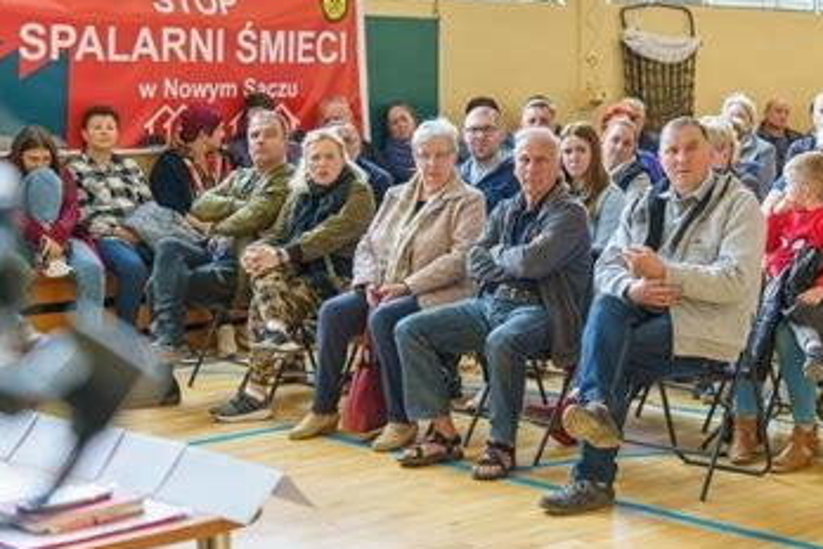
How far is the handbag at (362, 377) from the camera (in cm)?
534.8
